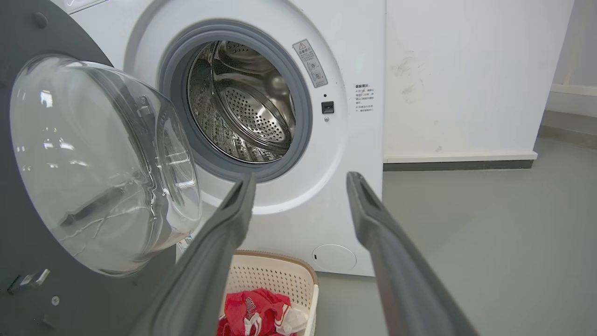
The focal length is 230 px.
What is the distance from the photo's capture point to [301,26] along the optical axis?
14.79 inches

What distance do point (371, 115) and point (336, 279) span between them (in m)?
0.478

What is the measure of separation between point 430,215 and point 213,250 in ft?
2.945

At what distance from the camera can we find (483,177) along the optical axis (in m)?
0.939

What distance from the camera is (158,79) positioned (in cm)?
48.7

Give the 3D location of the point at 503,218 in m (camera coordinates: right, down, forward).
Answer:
(0.686, 0.173, 0.743)

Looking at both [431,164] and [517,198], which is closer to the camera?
[517,198]

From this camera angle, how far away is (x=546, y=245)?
62.7 centimetres

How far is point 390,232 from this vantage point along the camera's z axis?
0.078 metres

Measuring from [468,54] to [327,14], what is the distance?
0.754m

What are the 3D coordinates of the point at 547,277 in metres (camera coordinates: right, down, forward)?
(0.639, 0.284, 0.549)

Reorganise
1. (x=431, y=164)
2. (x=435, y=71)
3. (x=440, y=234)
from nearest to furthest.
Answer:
(x=440, y=234)
(x=435, y=71)
(x=431, y=164)

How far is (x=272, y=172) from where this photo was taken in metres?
0.535

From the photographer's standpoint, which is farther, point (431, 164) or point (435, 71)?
point (431, 164)

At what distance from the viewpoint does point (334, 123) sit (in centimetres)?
44.5

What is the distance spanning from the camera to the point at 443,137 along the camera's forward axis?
0.962 m

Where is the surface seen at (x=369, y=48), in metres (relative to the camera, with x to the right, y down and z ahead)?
(0.114, -0.182, 0.356)

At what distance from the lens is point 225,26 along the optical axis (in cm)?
40.3

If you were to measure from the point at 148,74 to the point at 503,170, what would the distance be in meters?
1.308

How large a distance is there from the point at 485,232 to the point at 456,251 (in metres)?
0.137

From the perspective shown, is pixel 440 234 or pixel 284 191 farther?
pixel 440 234

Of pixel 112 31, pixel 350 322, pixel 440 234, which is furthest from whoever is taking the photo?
pixel 440 234

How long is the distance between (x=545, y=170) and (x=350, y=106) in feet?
3.535
